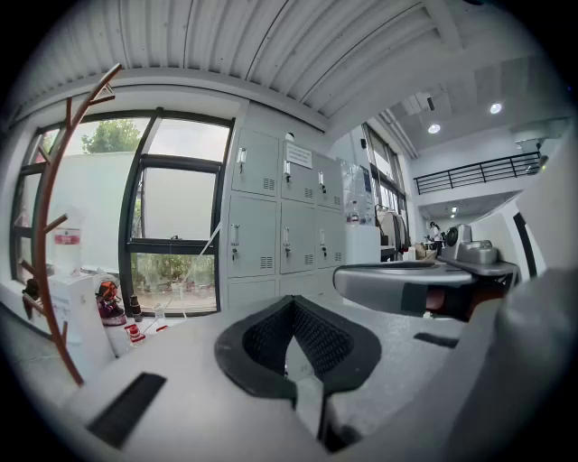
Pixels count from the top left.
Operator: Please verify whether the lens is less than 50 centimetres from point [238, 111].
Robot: no
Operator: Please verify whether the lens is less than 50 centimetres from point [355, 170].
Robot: no
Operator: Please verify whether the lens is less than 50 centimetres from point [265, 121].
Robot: no
